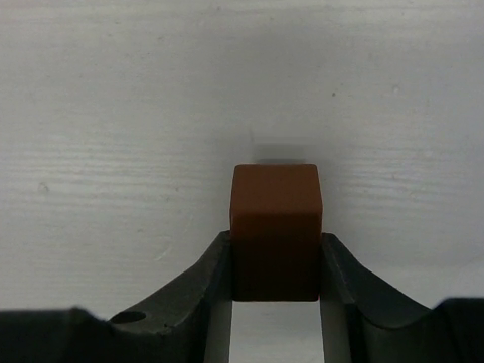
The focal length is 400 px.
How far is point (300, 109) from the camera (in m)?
0.144
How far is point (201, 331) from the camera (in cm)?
8.0
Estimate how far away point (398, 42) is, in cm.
13.5
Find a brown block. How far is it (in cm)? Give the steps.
Pixel: (277, 201)
Opposite edges: (276, 165), (276, 300)
Size in the image = 300 − 165 = 135 px
Actual size ≈ 4.6 cm
Depth = focal length × actual size / size in the image = 400 × 4.6 / 135 = 13.6 cm
